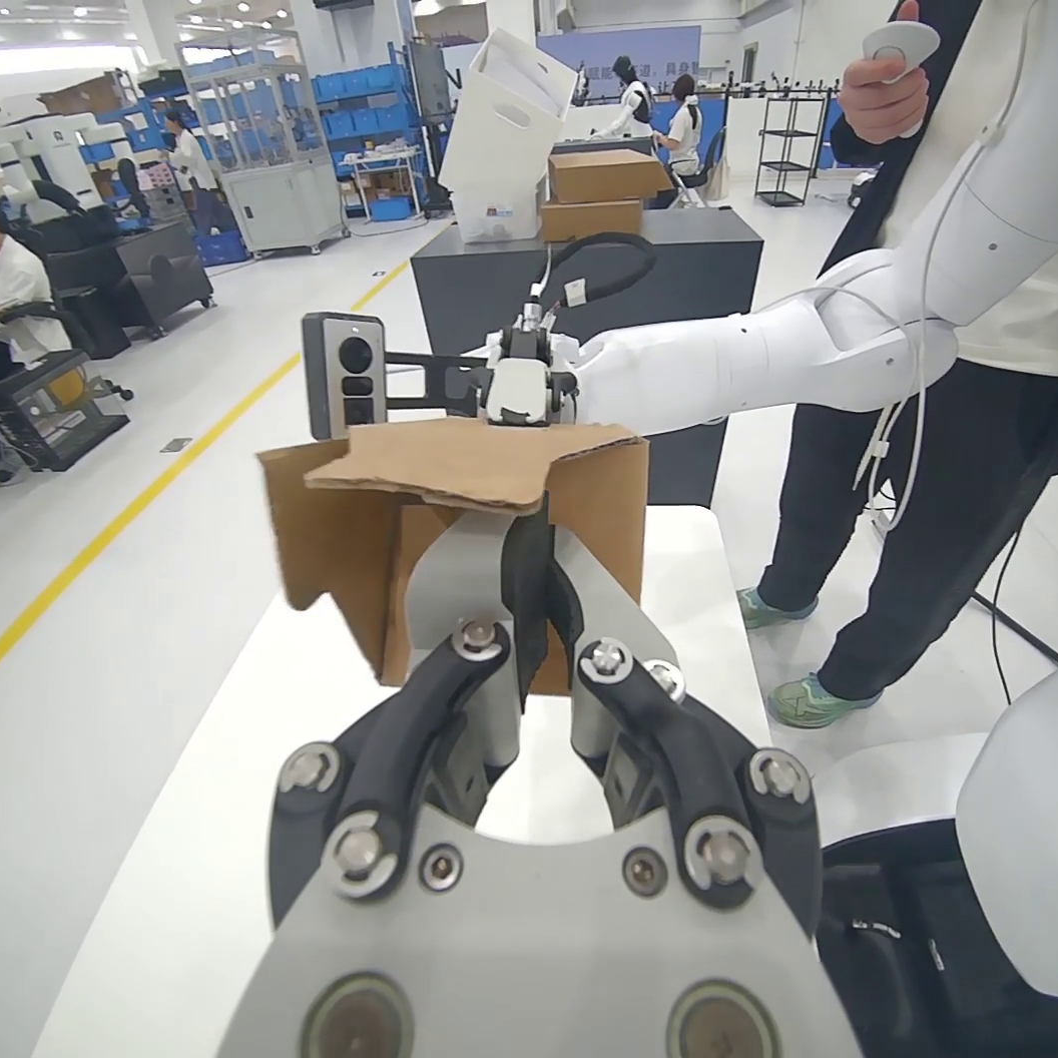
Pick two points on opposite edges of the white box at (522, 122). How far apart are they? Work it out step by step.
Actual size: about 20.6 cm
Endpoints: (458, 106), (561, 132)
Apparent size = sqrt((561 - 458)^2 + (132 - 106)^2) = 106 px
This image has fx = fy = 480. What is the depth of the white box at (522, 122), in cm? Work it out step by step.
Depth = focal length * actual size / apparent size = 480 * 20.6 / 106 = 93.3 cm
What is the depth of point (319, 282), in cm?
423.7
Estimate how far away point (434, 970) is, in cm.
4.9
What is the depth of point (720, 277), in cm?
98.3
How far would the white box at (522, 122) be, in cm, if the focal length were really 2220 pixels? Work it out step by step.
Depth = focal length * actual size / apparent size = 2220 * 20.6 / 106 = 431.4 cm
